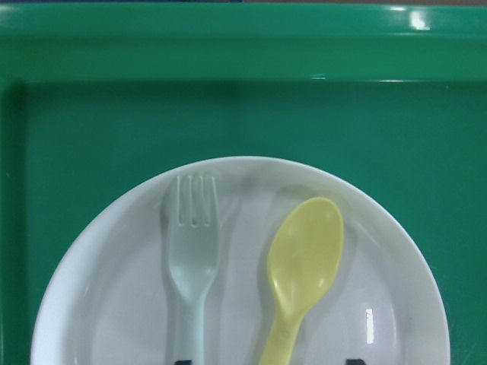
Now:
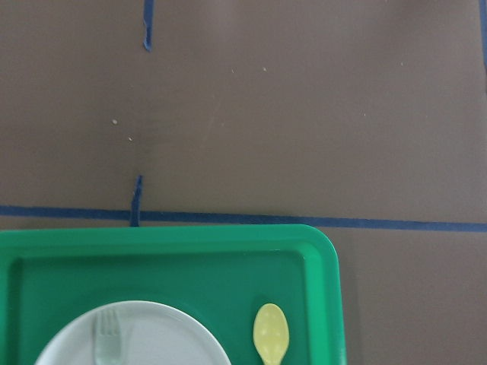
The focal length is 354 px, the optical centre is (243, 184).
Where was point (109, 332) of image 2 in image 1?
[196, 220]
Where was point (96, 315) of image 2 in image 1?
[168, 189]
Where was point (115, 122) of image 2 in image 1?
out of view
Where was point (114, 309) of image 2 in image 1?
[204, 176]
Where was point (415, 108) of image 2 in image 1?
out of view
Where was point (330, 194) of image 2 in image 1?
out of view
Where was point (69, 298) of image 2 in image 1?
[116, 160]
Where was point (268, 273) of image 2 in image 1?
out of view
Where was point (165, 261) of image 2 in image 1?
[290, 97]
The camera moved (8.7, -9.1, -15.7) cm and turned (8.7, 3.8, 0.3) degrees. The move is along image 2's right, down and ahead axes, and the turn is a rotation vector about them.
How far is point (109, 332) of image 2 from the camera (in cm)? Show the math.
Same point in image 1: (196, 220)
Lens distortion: small
With the camera's turn undone = (196, 220) rotated by (-8.7, -3.8, -0.3) degrees = (170, 277)
Disparity in x = 170 - 109 = 61 px
Pixels from centre = 170 - 243 = -73 px
Depth = (focal length * move right - pixels from centre * move ahead) / disparity = (354 * 8.7 - (-73) * (-15.7)) / 61 = (3079.8 - 1146.1) / 61 = 1933.7 / 61 = 31.7 cm
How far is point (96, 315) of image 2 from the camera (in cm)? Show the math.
Same point in image 1: (168, 189)
Lens distortion: small
With the camera's turn undone = (168, 189) rotated by (-8.7, -3.8, -0.3) degrees = (142, 244)
Disparity in y = 244 - 315 = -71 px
Pixels from centre = 244 - 184 = 60 px
Depth = (focal length * move down - pixels from centre * move ahead) / disparity = (354 * (-9.1) - 60 * (-15.7)) / (-71) = (-3221.4 - (-942)) / (-71) = -2279.4 / (-71) = 32.1 cm
